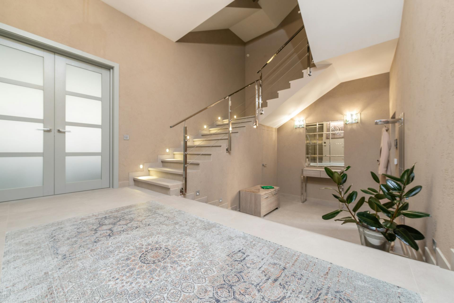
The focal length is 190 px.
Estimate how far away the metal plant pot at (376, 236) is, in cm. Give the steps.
Edge pixels: (357, 224), (389, 251)
Real size ≈ 32.1 cm
Size in the image = √((389 − 357)² + (251 − 224)²) = 42 px
Depth = focal length × real size / size in the image = 190 × 32.1 / 42 = 145.2 cm
